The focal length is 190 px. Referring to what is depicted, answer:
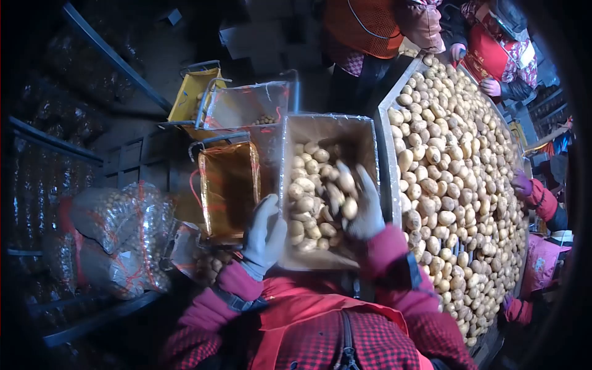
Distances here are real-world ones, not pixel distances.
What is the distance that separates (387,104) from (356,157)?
217 mm

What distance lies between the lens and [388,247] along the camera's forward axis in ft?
0.91

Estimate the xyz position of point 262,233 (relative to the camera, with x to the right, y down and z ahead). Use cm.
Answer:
(-5.3, 8.5, 34.5)

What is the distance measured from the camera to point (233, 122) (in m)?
0.86

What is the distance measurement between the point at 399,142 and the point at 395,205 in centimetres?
17.2

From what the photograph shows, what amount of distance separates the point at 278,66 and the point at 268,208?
50.79 inches

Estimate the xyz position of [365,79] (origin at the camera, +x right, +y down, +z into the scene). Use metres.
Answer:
(0.309, -0.449, 0.655)

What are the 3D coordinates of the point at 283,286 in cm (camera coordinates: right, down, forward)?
(-2.1, 27.0, 46.9)

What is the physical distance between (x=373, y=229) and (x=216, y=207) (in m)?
0.53

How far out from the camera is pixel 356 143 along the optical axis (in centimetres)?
56.5

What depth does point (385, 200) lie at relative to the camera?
42.0 centimetres

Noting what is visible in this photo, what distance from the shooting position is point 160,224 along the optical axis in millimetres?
892

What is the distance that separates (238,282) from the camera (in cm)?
30.8

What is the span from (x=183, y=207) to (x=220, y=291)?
110.0 cm

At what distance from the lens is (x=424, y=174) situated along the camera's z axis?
1.391 ft

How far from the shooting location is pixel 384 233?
29.7cm

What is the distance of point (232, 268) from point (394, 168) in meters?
0.43

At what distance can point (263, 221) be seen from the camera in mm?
349
